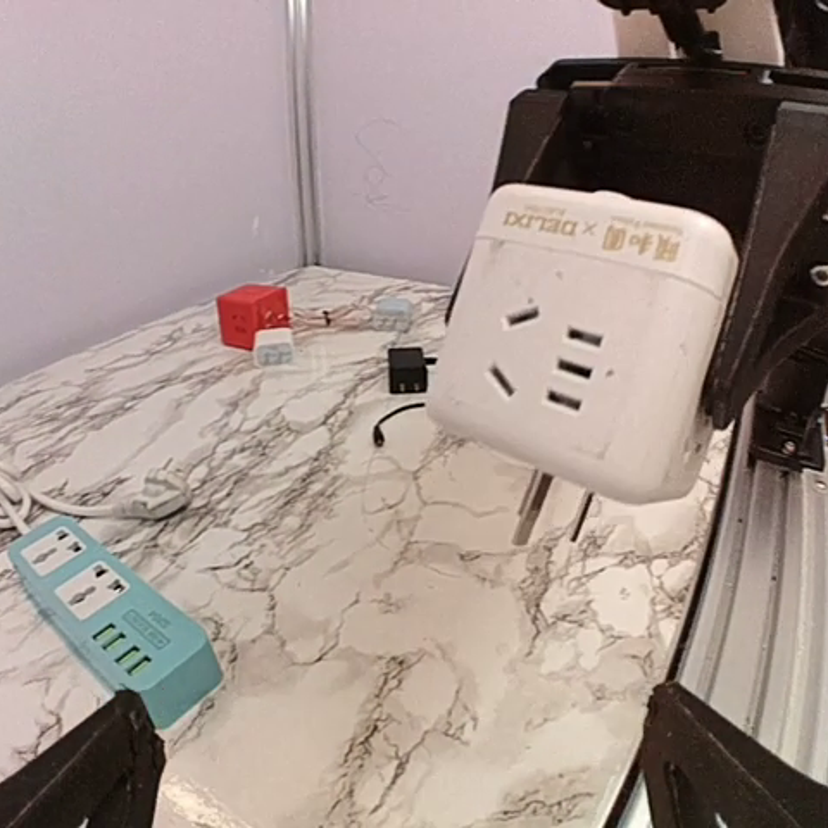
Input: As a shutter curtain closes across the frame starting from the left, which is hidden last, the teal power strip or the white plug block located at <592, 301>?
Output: The white plug block.
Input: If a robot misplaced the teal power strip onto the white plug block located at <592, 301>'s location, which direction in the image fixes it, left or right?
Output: Left.
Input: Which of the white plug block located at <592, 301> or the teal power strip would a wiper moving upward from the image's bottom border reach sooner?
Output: The teal power strip.
